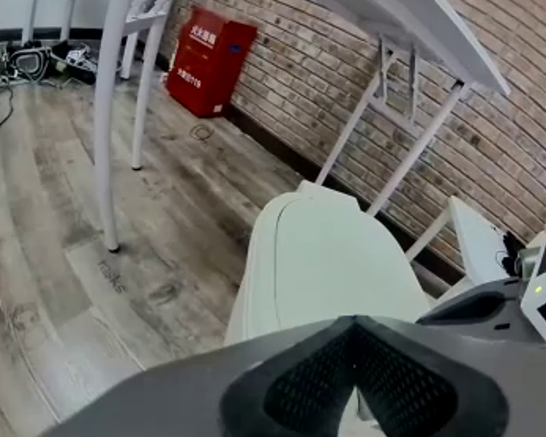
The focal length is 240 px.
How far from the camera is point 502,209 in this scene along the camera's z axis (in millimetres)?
675

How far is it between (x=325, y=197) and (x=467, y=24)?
93.2 centimetres

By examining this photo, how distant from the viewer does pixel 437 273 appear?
3.125 ft

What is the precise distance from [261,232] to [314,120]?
0.94m

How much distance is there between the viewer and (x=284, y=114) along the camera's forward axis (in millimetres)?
1144

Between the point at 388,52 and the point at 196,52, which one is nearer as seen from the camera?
the point at 388,52

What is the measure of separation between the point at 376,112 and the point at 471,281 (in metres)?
0.82

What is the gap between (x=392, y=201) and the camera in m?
0.97

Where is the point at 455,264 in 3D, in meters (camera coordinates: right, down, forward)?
(0.824, 0.240, 0.885)

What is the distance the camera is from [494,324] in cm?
11.9

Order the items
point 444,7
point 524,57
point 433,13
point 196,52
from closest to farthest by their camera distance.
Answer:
point 444,7, point 433,13, point 524,57, point 196,52

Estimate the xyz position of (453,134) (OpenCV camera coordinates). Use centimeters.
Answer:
(68.9, -32.6, 70.6)

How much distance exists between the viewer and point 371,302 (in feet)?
0.81

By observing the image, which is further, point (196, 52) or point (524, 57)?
point (196, 52)

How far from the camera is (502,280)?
0.501ft

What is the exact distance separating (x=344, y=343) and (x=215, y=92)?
137.1cm

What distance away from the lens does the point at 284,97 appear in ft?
3.63

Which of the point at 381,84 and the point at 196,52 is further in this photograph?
the point at 196,52

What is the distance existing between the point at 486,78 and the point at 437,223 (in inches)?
17.12

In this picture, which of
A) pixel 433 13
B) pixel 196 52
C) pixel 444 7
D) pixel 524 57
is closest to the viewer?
pixel 444 7

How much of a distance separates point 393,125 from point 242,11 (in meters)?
1.05

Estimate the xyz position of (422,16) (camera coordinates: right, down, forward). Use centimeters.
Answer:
(23.9, -36.3, 27.4)

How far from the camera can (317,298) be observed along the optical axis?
0.763 feet
